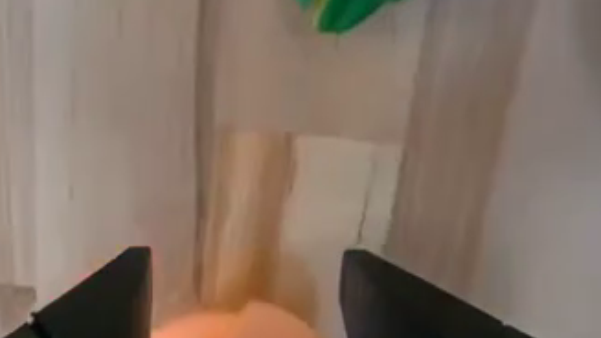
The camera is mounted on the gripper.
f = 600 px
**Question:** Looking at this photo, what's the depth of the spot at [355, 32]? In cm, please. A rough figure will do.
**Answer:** about 14 cm

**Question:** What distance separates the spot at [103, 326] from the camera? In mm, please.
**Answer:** about 70 mm

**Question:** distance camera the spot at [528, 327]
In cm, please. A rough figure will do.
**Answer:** about 16 cm

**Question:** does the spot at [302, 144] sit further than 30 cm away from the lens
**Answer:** no

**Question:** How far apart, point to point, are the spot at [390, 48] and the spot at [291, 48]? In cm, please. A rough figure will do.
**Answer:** about 2 cm

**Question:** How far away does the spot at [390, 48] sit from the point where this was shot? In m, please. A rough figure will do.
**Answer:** about 0.14 m

